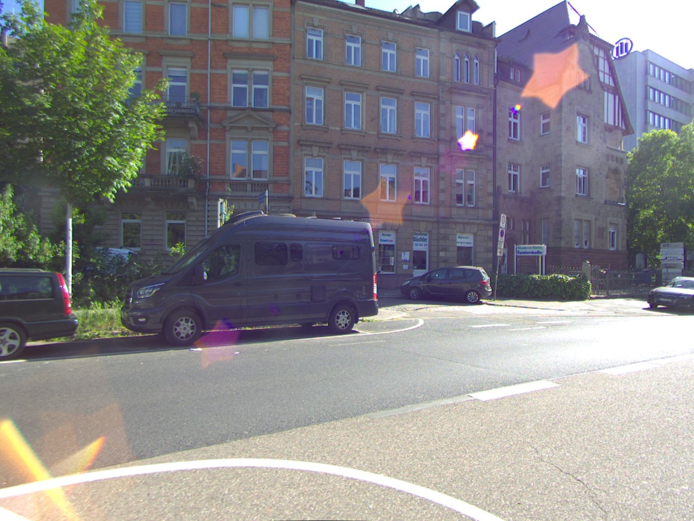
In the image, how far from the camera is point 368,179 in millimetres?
25453

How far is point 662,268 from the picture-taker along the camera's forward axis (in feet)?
104

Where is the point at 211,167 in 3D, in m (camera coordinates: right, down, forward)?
(-7.39, -4.86, 22.90)

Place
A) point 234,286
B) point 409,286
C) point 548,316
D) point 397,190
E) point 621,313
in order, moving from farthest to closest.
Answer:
point 397,190 → point 409,286 → point 621,313 → point 548,316 → point 234,286

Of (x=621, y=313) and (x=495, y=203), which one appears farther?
(x=495, y=203)

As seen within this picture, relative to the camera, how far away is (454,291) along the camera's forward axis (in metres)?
20.1

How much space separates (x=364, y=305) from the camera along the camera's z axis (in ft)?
34.8

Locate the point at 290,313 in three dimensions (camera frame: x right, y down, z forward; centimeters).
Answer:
(-127, 113, 945)

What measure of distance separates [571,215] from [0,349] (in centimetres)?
3181

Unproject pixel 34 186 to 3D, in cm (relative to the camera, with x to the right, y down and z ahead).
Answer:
(-700, -160, 918)

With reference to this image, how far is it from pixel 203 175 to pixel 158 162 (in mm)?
2462

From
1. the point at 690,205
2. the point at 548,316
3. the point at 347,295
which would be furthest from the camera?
the point at 690,205

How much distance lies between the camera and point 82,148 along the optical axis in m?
8.87

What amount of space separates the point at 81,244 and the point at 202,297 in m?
8.04

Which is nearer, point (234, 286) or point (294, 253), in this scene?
point (234, 286)

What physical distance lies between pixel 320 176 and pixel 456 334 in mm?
15865

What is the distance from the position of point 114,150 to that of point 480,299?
16.5 meters

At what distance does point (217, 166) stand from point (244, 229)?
15.4 metres

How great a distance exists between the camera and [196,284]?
325 inches

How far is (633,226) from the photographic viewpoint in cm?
4266

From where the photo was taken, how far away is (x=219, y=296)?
8605mm

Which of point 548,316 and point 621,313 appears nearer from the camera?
point 548,316

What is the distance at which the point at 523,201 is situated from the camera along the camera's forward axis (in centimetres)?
3020
